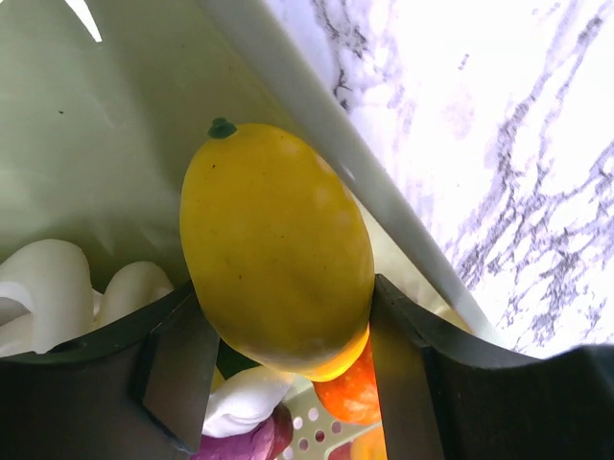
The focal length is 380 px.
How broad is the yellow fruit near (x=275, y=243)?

Approx. 5.8cm.

